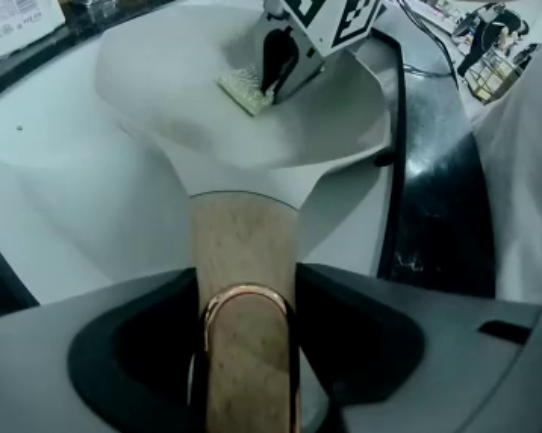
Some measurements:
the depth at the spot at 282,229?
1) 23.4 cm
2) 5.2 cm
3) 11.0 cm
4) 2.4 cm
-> 3
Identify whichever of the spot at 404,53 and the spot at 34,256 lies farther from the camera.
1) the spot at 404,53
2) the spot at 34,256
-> 1
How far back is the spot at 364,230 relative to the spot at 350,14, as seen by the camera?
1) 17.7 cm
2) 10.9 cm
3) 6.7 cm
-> 3
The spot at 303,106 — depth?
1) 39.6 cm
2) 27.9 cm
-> 2
